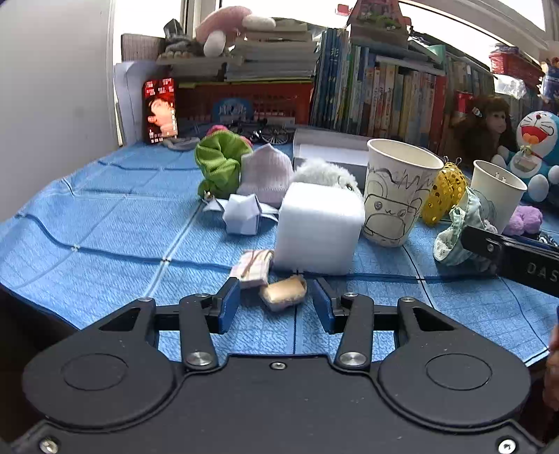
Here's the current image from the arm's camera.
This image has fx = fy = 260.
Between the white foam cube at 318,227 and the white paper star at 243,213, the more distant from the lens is the white paper star.
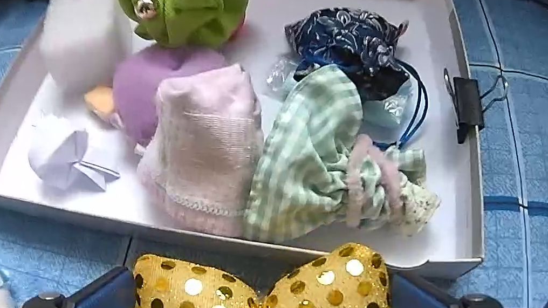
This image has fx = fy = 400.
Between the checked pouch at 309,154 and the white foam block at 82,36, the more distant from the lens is the white foam block.
